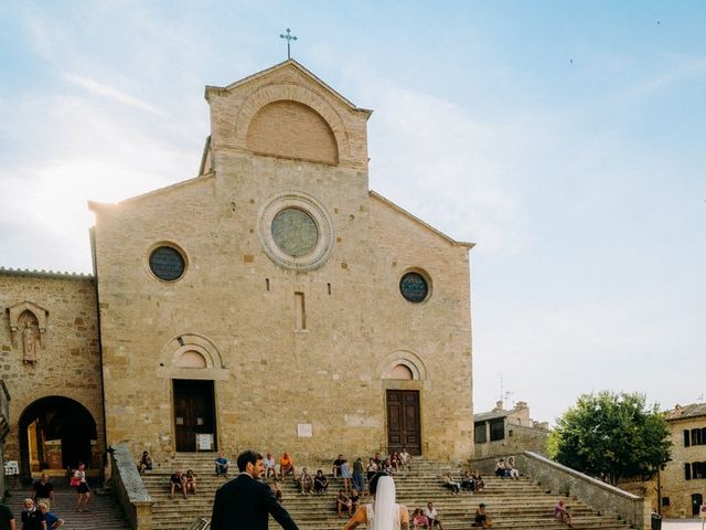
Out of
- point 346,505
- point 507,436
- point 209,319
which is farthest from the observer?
point 507,436

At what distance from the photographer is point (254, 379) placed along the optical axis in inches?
1078

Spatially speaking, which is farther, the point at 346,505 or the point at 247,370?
the point at 247,370

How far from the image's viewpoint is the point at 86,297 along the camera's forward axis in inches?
1059

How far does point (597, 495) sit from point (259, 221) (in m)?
15.3

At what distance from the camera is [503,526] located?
904 inches

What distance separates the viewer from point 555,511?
24.5 metres

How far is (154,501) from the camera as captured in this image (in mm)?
20969

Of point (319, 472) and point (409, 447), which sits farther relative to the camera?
point (409, 447)

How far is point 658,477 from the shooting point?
4475cm

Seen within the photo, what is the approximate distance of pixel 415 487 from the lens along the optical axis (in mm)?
25641

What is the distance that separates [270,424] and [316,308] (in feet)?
15.1

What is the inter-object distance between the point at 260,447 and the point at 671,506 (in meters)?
29.3

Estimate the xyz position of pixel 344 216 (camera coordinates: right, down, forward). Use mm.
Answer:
(-327, -1894, 30188)

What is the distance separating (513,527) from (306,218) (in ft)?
44.3

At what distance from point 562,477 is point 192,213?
16206mm

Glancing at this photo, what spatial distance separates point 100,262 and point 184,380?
16.2 ft

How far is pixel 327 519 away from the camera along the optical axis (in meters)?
22.1

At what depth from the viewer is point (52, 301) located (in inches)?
1037

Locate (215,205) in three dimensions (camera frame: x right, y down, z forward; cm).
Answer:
(-503, -216, 2802)

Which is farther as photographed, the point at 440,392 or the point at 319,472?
the point at 440,392

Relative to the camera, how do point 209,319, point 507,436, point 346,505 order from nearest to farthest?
point 346,505
point 209,319
point 507,436

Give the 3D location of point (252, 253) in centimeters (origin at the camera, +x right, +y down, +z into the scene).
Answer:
(-373, -43, 2830)
